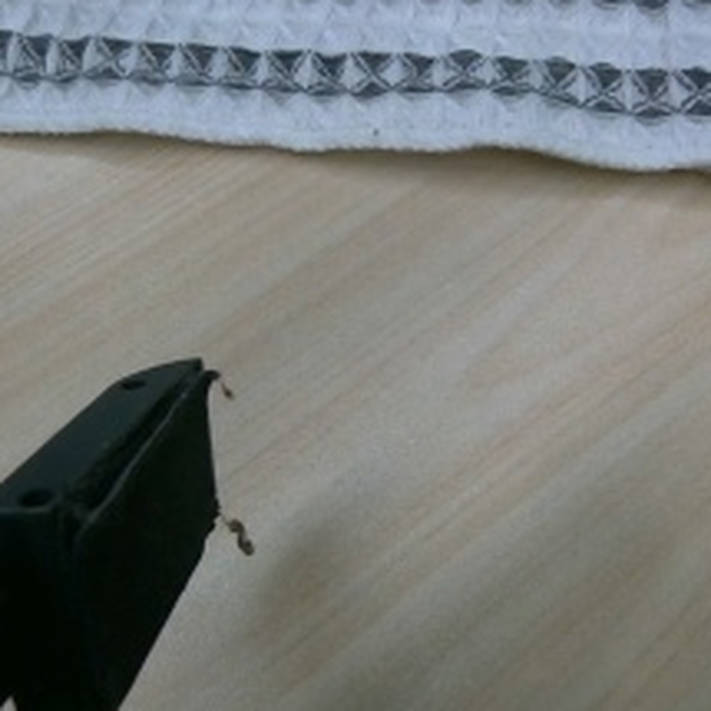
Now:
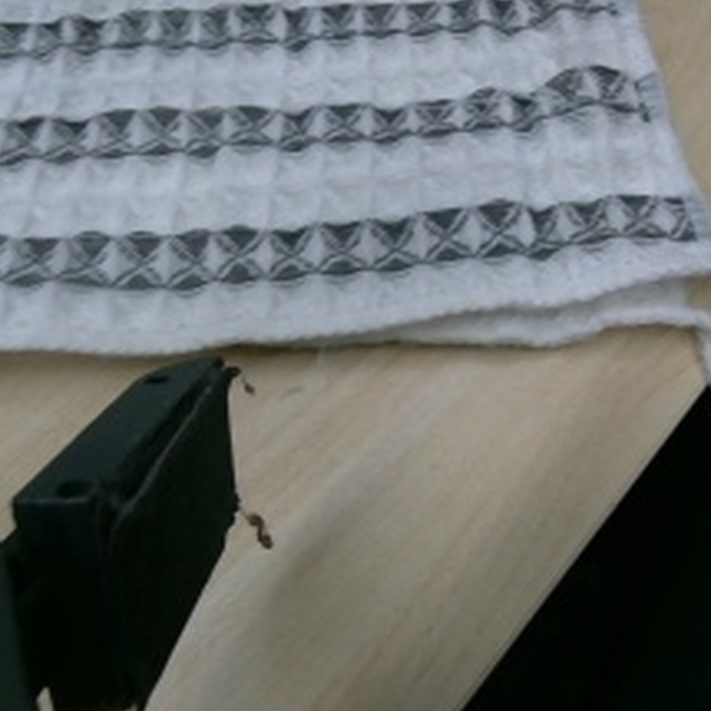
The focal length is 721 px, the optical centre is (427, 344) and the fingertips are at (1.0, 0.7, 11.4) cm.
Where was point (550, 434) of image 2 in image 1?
out of view
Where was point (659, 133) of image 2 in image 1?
out of view
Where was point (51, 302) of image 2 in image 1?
[533, 111]
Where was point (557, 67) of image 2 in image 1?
out of view
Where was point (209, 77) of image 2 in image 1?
out of view
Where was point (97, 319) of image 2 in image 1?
[575, 130]
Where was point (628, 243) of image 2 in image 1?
out of view
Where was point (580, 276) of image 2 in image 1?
out of view
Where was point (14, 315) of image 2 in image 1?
[501, 118]
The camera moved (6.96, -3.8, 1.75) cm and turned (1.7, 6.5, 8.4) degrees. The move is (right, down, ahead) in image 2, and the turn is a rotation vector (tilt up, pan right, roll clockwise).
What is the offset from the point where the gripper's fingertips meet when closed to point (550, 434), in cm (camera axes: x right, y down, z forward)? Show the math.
Match in image 1: out of view, so can't triangulate
Estimated depth ≈ 12.9 cm
Right of the camera = (x − centre x) × depth / focal length = (550 − 427) × 12.9 / 721 = 2.2 cm
Down from the camera = (y − centre y) × depth / focal length = (434 − 344) × 12.9 / 721 = 1.6 cm
Offset = (right, down, depth) − fingertips = (2.2, 1.6, 12.9) − (1.0, 0.7, 11.4) = (1.2, 0.9, 1.5) cm
Would closing now pinch that exact spot? maybe
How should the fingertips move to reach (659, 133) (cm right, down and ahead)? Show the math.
Match in image 1: out of view, so can't triangulate
Estimated depth ≈ 15.5 cm
Right of the camera = (x − centre x) × depth / focal length = (659 − 427) × 15.5 / 721 = 5.0 cm
Down from the camera = (y − centre y) × depth / focal length = (133 − 344) × 15.5 / 721 = -4.5 cm
Offset = (right, down, depth) − fingertips = (5.0, -4.5, 15.5) − (1.0, 0.7, 11.4) = (4.0, -5.2, 4.1) cm
Would closing now pinch that exact spot? no
